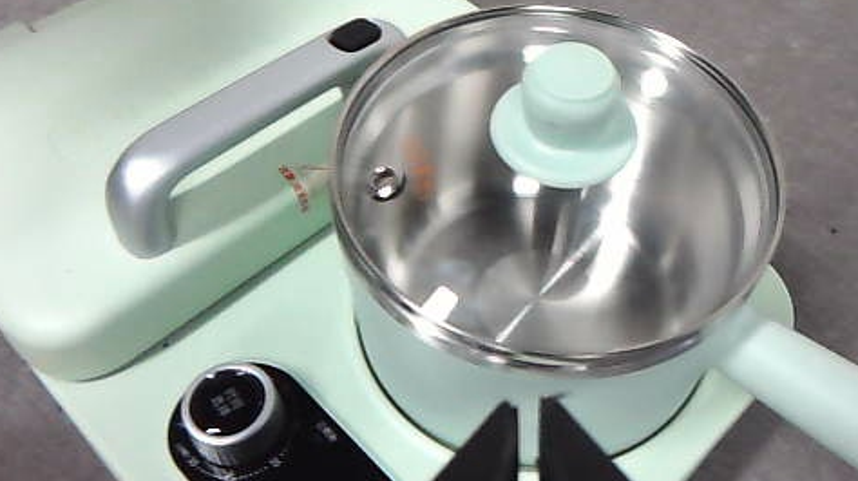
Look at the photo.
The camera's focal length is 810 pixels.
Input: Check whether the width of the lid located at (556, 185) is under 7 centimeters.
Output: nope
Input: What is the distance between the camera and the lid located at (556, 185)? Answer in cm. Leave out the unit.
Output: 25.8
